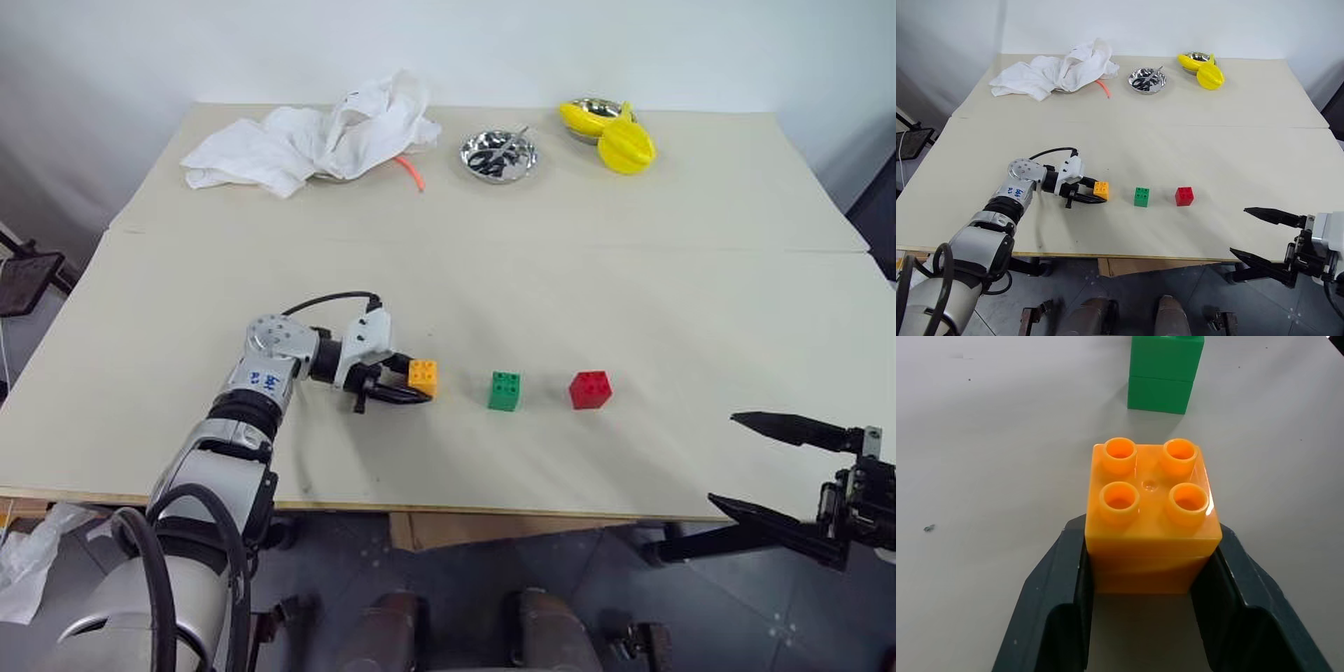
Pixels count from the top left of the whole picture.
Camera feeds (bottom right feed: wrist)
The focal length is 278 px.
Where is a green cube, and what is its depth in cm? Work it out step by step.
Pixel: (1165, 372)
Edge pixels: (1131, 353), (1199, 359)
Size in pixels = sqrt((1199 - 1131)^2 + (359 - 353)^2) = 68 px
Physical size ≈ 3.1 cm
Depth = focal length * physical size / size in pixels = 278 * 3.1 / 68 = 12.7 cm
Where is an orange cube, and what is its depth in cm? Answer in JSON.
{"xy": [1152, 511], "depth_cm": 6.9}
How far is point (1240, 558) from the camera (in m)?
0.068
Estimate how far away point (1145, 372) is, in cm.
13.1
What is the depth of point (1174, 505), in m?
0.065
